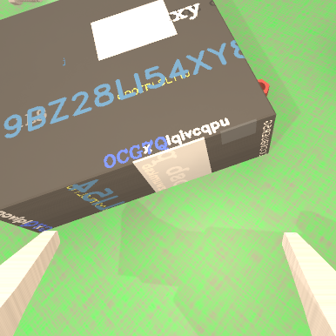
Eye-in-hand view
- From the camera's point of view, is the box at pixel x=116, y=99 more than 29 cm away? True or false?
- false
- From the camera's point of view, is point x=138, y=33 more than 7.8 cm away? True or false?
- true
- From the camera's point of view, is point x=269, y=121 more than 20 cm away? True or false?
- false
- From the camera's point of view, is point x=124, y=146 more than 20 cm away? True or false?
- false
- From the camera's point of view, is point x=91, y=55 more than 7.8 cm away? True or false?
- true
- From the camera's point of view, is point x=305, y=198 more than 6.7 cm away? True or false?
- true
